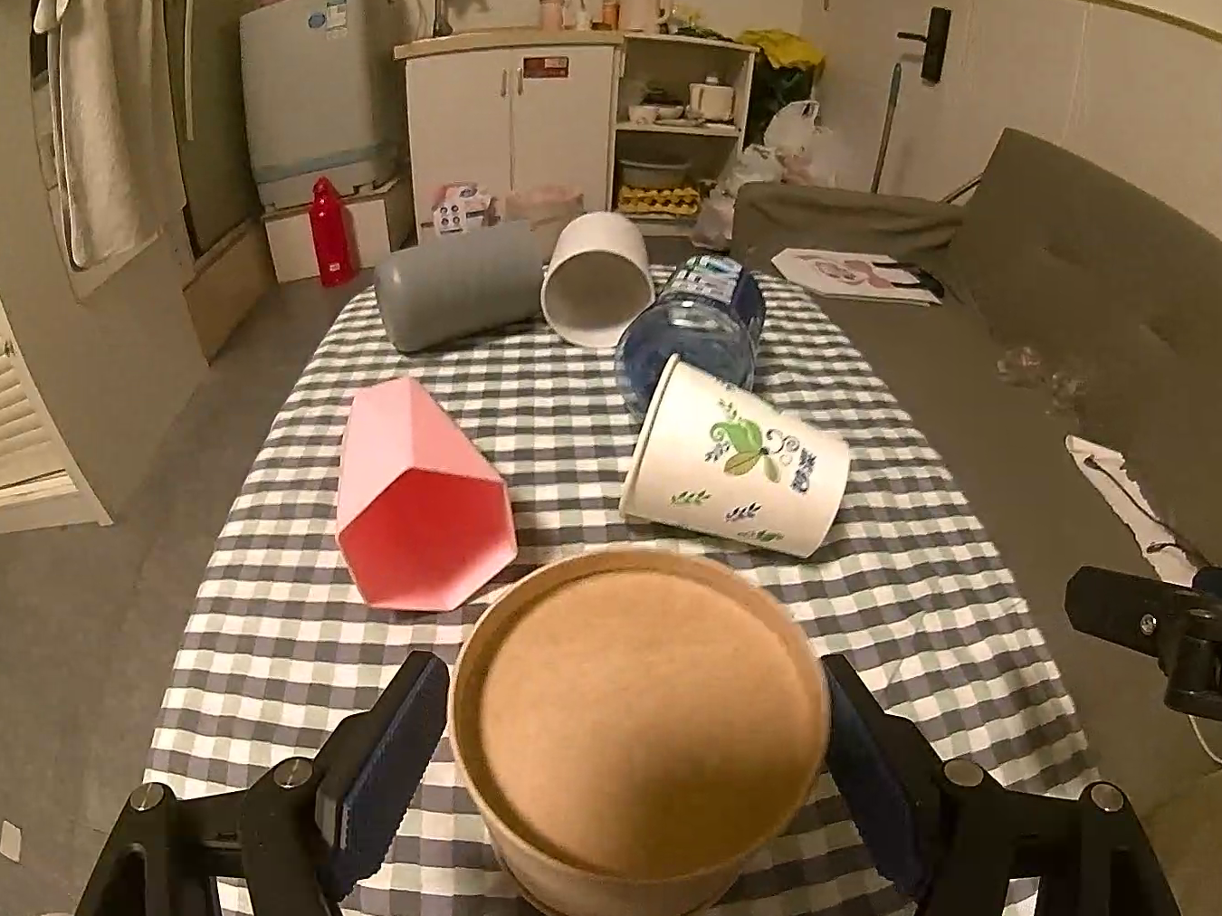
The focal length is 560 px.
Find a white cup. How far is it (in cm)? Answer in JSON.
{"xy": [720, 463], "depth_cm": 20.2}
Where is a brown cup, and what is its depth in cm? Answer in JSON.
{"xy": [639, 729], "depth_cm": 10.3}
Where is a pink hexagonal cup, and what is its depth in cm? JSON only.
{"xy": [423, 509], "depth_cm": 18.0}
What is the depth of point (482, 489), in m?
0.187
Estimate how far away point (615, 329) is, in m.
0.362
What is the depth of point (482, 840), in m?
0.150
